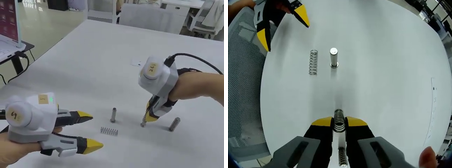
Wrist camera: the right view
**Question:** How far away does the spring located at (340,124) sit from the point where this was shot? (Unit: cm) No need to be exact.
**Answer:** 10 cm

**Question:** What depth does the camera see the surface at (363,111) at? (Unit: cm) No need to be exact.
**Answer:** 16 cm

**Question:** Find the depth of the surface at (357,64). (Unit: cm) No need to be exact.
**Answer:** 17 cm

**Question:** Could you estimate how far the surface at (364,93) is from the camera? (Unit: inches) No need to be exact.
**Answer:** 7 in

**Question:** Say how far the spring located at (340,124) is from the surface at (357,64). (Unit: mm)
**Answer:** 122 mm

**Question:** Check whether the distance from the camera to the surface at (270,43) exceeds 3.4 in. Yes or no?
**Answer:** yes

